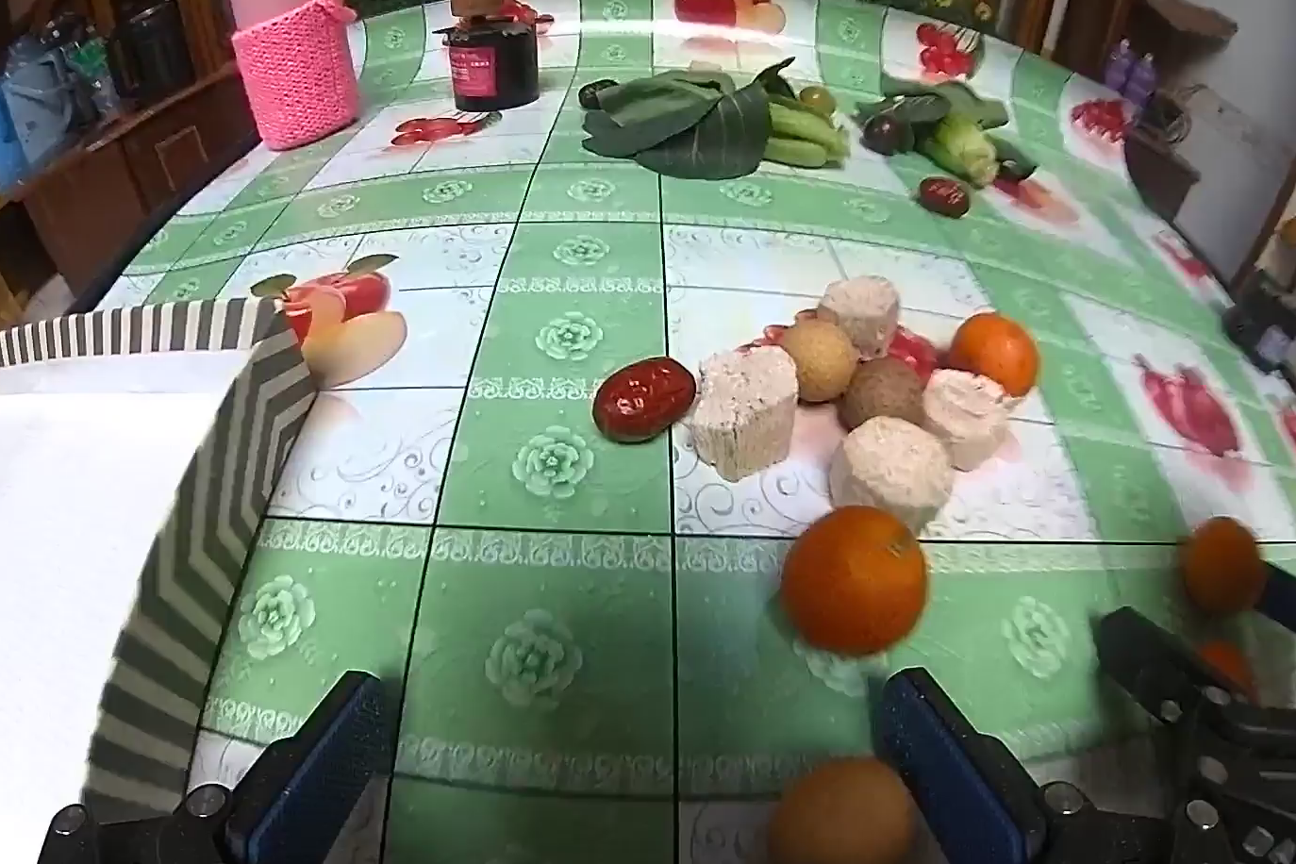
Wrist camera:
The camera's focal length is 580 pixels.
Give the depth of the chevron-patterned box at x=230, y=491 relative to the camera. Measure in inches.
4.6
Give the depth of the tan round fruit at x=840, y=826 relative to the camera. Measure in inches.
3.3
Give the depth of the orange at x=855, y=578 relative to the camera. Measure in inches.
4.0
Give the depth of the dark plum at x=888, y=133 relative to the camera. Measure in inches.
10.7
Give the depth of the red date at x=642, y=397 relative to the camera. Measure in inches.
5.6
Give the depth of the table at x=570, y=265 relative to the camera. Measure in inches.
7.7
